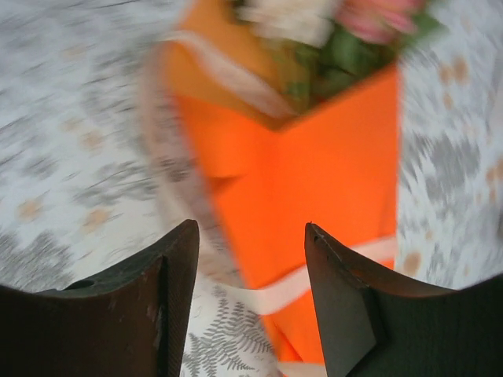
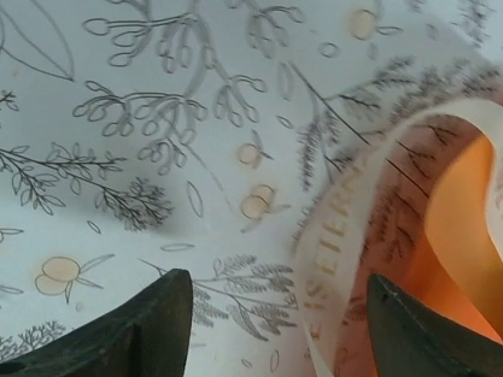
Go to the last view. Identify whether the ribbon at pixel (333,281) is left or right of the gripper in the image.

Right

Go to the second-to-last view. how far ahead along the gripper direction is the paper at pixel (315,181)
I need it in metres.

About 0.115 m

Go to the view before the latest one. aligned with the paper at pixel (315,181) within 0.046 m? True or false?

False

